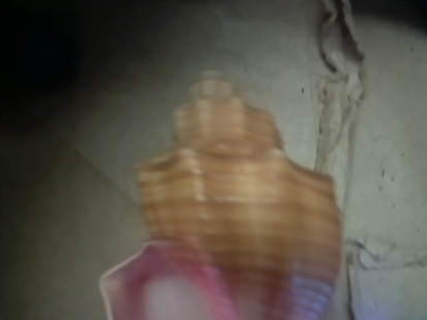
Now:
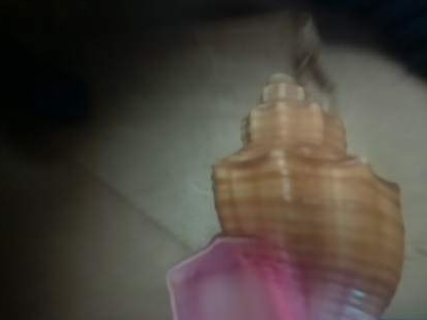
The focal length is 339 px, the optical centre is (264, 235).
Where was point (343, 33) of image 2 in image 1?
moved
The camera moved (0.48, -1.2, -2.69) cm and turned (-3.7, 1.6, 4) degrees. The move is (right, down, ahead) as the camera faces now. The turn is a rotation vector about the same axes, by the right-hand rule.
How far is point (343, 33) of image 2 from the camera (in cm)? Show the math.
Same point in image 1: it moved, so can't triangulate
Depth ≈ 9.4 cm
